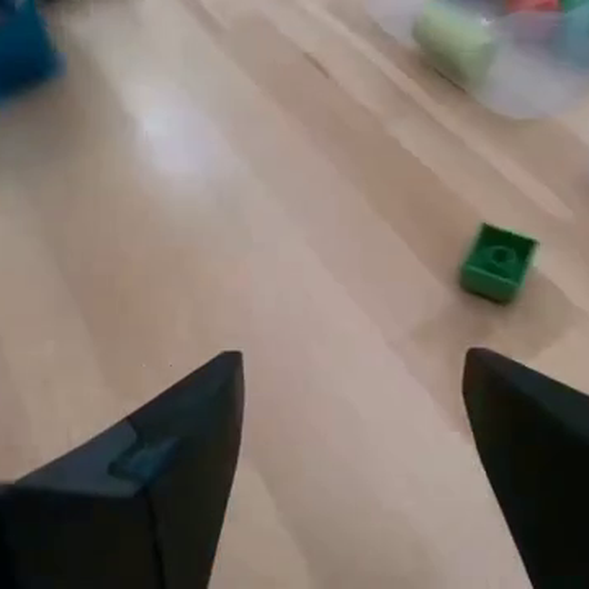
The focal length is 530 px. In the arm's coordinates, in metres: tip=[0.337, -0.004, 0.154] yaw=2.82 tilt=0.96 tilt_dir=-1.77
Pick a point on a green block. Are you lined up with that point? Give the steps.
Green block: at (493, 270)
Where the gripper would land if lowered straight down: (382, 530)
Error right in the picture: about 0.069 m
Error up in the picture: about 0.123 m
Picture right, in the arm's axes = (cos(yaw), sin(yaw)) = (cos(2.82), sin(2.82)) = (-0.949, 0.316)
Picture up, in the arm's axes = (-sin(yaw), cos(yaw)) = (-0.316, -0.949)
Move = error right * picture right + error up * picture up = 0.069 * (-0.949, 0.316) + 0.123 * (-0.316, -0.949) = (-0.104, -0.095) m
New position = tip + move = (0.337, -0.004) + (-0.104, -0.095) = (0.233, -0.099) m
Length of the move = sqrt((-0.104)^2 + (-0.095)^2) = 0.141 m
Lined up (within 0.02 m)? 0.141 >= 0.02, so no
